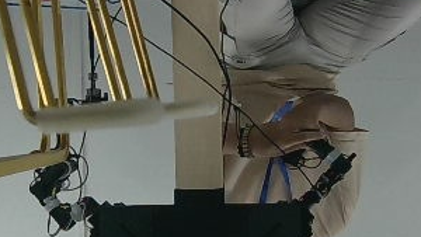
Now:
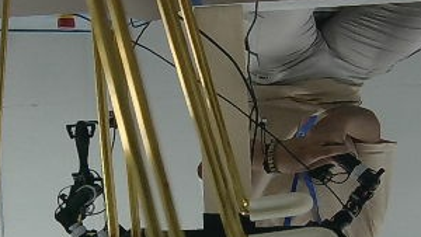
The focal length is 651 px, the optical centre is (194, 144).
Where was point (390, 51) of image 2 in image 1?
[366, 39]
